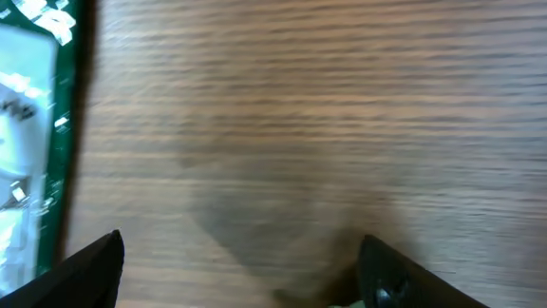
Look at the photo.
| forward end effector travel left to the glossy package near (9, 22) | 38 millimeters. |
| up-down alignment to the glossy package near (9, 22), tool frame | 63 millimeters up. |
| required lateral move for the glossy package near (9, 22) | Left. |
